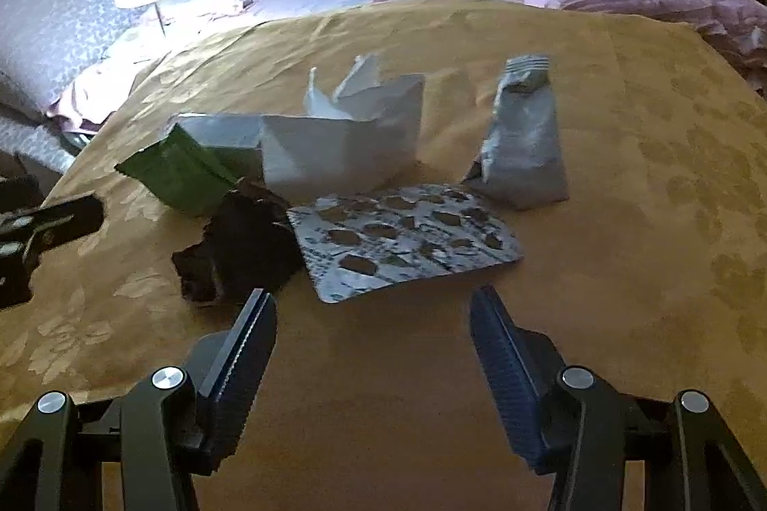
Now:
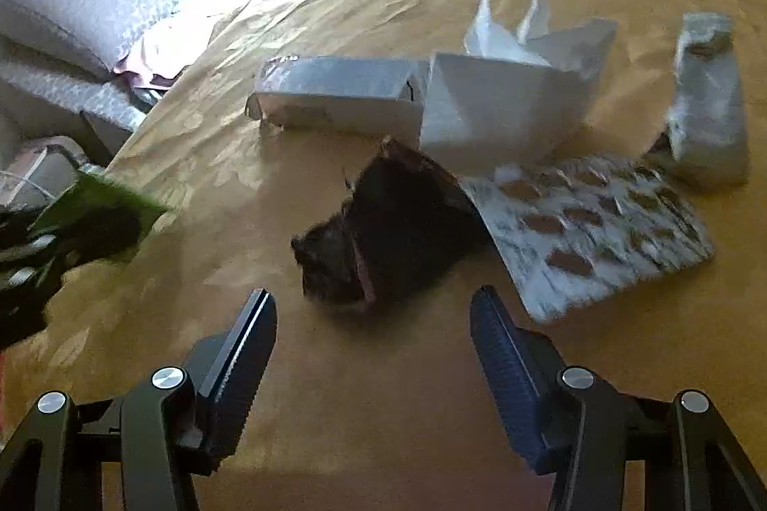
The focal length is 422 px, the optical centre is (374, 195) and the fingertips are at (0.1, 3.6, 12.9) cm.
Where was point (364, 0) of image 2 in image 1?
[259, 57]
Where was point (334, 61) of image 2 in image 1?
[218, 117]
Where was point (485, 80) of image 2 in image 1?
[303, 133]
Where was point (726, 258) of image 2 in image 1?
[535, 263]
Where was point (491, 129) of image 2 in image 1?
[315, 169]
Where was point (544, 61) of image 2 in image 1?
[347, 115]
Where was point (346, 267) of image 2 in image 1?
[209, 275]
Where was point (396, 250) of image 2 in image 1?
[242, 261]
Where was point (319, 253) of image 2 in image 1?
[192, 267]
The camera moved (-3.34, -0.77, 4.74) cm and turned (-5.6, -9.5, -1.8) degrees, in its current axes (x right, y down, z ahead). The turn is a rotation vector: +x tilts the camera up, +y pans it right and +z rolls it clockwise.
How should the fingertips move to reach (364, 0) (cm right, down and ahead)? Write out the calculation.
In image 1: (259, 57)
Lens distortion: too large to triangulate
Depth ≈ 31.5 cm
Right of the camera ≈ -0.9 cm
Down from the camera ≈ -15.8 cm
Offset = (right, down, depth) - fingertips = (-0.9, -15.8, 31.5) - (0.1, 3.6, 12.9) = (-1.0, -19.4, 18.6) cm
Between the fingers? no
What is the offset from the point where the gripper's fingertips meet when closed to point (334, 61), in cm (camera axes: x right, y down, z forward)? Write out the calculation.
In image 1: (218, 117)
Lens distortion: too large to triangulate
Depth ≈ 19.3 cm
Right of the camera ≈ -1.9 cm
Down from the camera ≈ -6.4 cm
Offset = (right, down, depth) - fingertips = (-1.9, -6.4, 19.3) - (0.1, 3.6, 12.9) = (-2.0, -10.0, 6.4) cm
Between the fingers? no
